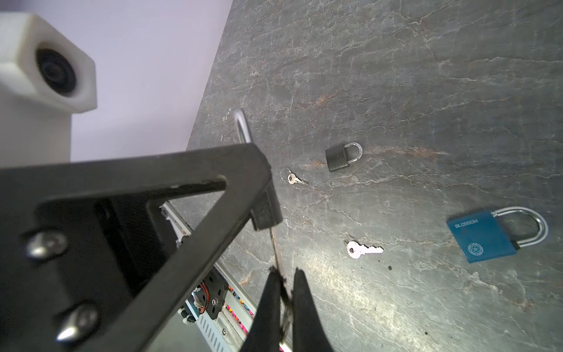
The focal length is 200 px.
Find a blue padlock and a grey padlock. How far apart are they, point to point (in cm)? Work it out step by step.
Blue padlock: at (483, 242), depth ≈ 17.8 cm
Grey padlock: at (337, 159), depth ≈ 27.9 cm
Difference across the image ≈ 12.9 cm
Depth difference = 27.9 - 17.8 = 10.1 cm
Distance = sqrt(difference across the image^2 + depth difference^2) = sqrt(12.9^2 + 10.1^2) = 16.4 cm
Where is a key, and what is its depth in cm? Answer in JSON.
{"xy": [356, 250], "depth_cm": 25.3}
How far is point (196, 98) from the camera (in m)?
0.609
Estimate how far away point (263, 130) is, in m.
0.400
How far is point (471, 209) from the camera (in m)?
0.197
